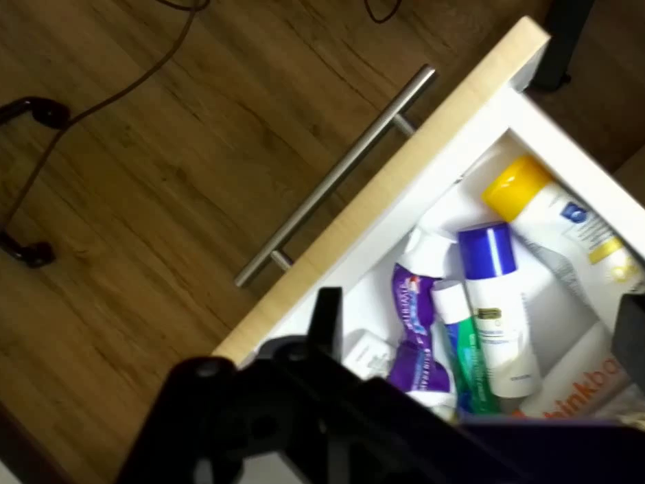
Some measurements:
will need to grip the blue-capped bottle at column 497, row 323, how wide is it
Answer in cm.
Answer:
3.6 cm
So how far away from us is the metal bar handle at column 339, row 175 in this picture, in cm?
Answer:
33.3 cm
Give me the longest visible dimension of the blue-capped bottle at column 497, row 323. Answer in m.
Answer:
0.127 m
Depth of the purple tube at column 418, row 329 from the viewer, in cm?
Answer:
37.2 cm
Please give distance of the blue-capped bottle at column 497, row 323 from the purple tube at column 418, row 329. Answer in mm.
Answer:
59 mm
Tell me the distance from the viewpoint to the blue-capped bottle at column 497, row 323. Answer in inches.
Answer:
13.8 in
